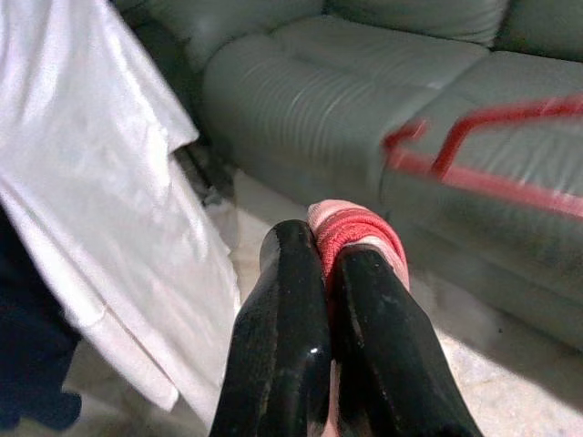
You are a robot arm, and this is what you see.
Q: Is the camera more than 5 centimetres away from the spot at (404, 289)?
A: yep
Q: From the camera's point of view, is the spot at (113, 320) or the spot at (245, 76) farther away?
A: the spot at (245, 76)
Q: What's the range from the camera to the spot at (348, 58)? Measure in cm. No need to be exact.
A: 87 centimetres
Q: From the camera, how far is the spot at (536, 214)? Measure in cm. No need to be exact.
A: 55 centimetres
Q: Along the viewing direction, how far away is the spot at (531, 210)? Measure in cm. No need to be exact.
A: 55 centimetres
Q: What's the distance between the spot at (245, 76) and the spot at (531, 210)? Measure in cm. No need to be exact.
A: 64 centimetres
Q: Need depth of the spot at (360, 46) from the camera. Measure in cm. No need to be exact.
A: 90 centimetres
